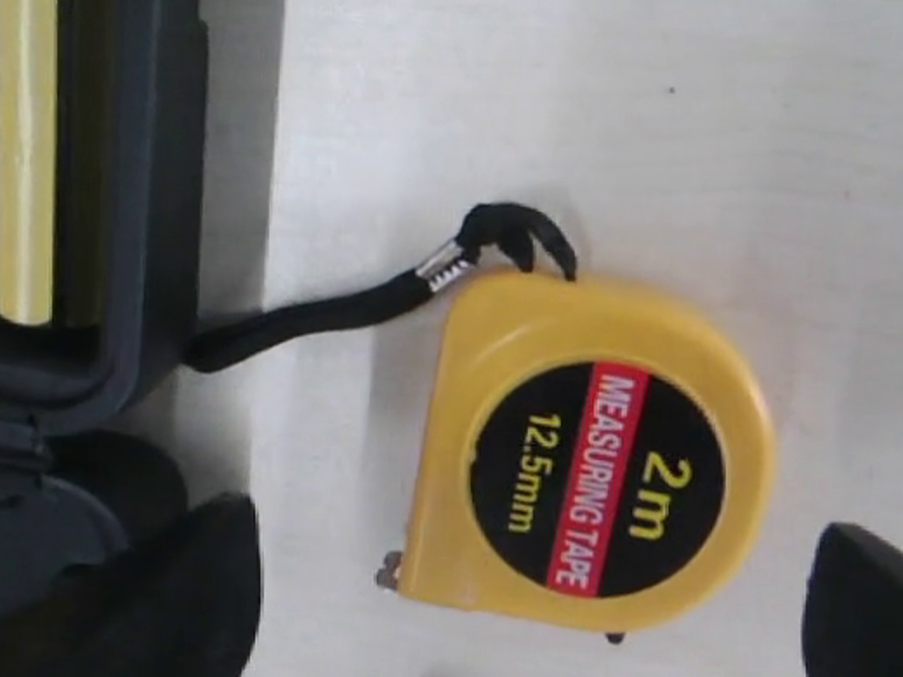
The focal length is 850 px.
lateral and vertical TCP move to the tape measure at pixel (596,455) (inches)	0.4 to the right; 0.5 up
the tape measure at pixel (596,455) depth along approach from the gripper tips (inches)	0.8
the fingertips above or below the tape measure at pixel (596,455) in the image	below
